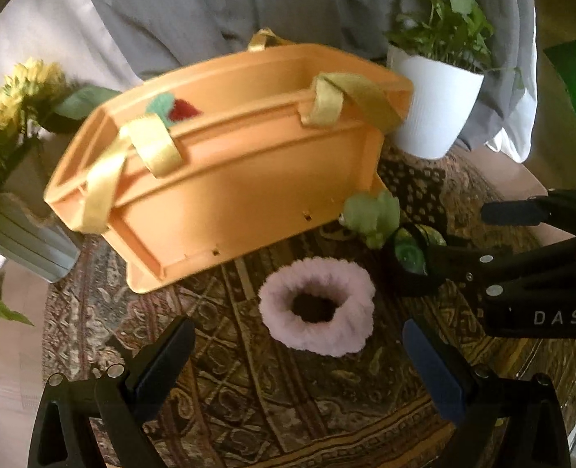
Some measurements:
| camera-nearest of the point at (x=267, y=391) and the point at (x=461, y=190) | The point at (x=267, y=391) |
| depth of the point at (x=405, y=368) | 16.8 cm |
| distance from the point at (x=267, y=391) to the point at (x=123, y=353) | 14.4 cm |
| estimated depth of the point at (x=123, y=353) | 18.6 cm |
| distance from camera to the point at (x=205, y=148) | 14.9 cm |
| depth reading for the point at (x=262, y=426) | 15.0 cm |
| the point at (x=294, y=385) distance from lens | 17.0 cm |
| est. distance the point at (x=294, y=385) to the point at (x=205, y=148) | 18.1 cm |
